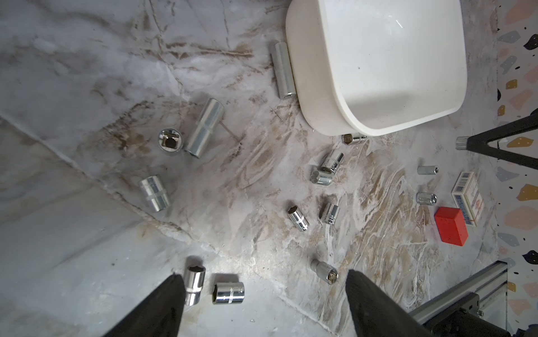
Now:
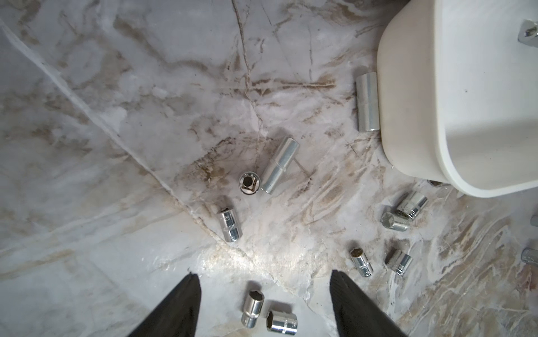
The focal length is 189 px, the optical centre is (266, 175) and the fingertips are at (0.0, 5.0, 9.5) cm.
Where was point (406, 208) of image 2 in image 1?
[328, 164]
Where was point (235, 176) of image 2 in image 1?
[157, 143]
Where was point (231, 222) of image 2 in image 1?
[154, 190]
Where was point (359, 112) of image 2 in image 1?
[277, 80]
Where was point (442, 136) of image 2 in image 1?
[338, 86]
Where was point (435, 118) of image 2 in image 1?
[328, 66]
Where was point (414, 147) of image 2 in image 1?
[321, 102]
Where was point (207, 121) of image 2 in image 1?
[115, 82]
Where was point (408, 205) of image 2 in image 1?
[329, 161]
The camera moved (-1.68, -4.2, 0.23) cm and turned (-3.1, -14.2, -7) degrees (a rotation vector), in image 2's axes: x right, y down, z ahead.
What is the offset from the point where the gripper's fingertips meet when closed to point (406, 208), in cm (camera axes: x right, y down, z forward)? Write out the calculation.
Same point in image 1: (328, 164)
Lens distortion: small, but non-square pixels can throw off triangulation
Depth by eye: about 18.8 cm
Right of the camera: about 14.0 cm
Down from the camera: about 3.1 cm
From the fingertips = (right, down, depth) - fingertips = (14.0, 3.1, 18.8) - (0.0, 5.0, 9.5) = (14.0, -1.9, 9.3) cm
Would the fingertips close on that exact spot? no
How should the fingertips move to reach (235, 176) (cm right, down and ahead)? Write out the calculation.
Same point in image 1: (157, 143)
Lens distortion: small
With the camera's turn undone = (157, 143) rotated by (3.1, 14.2, 7) degrees = (216, 127)
Parallax in y = 127 - 176 = -49 px
Pixels from centre = 127 - 175 = -48 px
Depth = (focal length * move down - pixels from centre * move ahead) / parallax = (189 * (-4.2) - (-48) * 0.23) / (-49) = (-793.8 - (-11.04)) / (-49) = -782.76 / (-49) = 16.0 cm
Right of the camera = (x - centre x) * depth / focal length = (235 - 266) * 16.0 / 189 = -2.6 cm
Down from the camera = (y - centre y) * depth / focal length = (176 - 175) * 16.0 / 189 = 0.1 cm
From the fingertips = (right, down, depth) - fingertips = (-2.6, 0.1, 16.0) - (0.0, 5.0, 9.5) = (-2.6, -4.9, 6.5) cm
Would the fingertips close on that exact spot? no
